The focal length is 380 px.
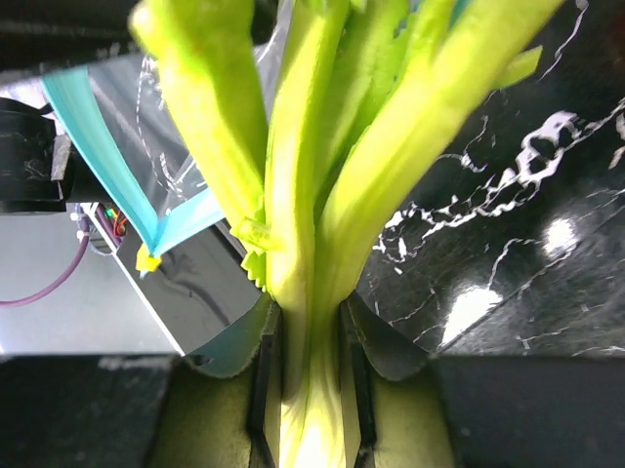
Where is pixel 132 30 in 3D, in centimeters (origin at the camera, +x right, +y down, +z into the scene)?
(-3.9, -4.4, 8.1)

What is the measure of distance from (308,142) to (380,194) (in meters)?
0.022

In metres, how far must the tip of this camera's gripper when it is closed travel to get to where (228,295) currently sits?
0.218

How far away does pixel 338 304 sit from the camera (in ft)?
0.377

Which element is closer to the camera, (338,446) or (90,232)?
(338,446)

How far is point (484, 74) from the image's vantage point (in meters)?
0.079

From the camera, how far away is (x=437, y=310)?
26.1 centimetres

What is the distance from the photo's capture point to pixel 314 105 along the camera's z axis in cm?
8.8

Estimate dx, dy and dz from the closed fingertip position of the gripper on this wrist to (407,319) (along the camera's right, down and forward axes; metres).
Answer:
(0.067, 0.038, 0.122)

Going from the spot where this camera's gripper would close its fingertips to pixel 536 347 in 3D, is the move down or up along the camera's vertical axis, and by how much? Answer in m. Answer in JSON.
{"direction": "down", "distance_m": 0.048}

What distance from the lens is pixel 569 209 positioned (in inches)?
8.58

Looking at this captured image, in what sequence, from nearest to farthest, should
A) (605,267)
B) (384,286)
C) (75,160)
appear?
(605,267) < (384,286) < (75,160)

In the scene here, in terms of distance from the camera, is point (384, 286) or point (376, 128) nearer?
point (376, 128)

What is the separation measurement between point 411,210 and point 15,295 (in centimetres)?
59.2

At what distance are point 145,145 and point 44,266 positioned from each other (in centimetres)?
25.6

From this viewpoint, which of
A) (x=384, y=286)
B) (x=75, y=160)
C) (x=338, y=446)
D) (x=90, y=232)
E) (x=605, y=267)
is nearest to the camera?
(x=338, y=446)

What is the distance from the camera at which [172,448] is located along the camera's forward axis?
3.3 centimetres

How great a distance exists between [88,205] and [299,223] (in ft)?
1.431

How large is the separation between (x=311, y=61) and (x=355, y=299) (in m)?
0.069

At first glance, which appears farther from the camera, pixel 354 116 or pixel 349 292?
pixel 349 292

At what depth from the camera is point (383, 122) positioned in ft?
0.288

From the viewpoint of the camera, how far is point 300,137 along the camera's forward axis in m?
0.089

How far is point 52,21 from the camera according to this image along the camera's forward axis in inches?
2.94

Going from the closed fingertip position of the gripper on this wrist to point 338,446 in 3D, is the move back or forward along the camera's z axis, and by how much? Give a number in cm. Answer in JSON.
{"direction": "back", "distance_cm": 3.5}

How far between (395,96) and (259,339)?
6.3 centimetres

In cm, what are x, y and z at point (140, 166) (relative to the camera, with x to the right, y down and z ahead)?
(-18.1, -7.4, 39.1)

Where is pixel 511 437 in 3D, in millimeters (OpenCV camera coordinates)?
(15, 16, 30)
